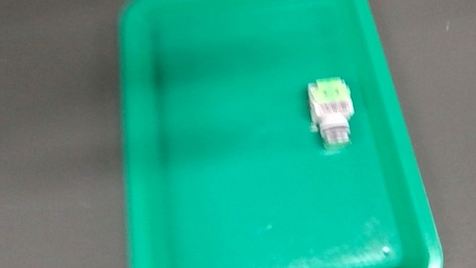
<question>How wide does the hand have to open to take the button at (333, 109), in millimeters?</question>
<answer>About 39 millimetres.</answer>
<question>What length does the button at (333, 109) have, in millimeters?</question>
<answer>About 67 millimetres.</answer>
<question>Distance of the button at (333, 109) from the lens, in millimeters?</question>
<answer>About 384 millimetres.</answer>
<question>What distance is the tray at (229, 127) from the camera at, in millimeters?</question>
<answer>About 412 millimetres.</answer>
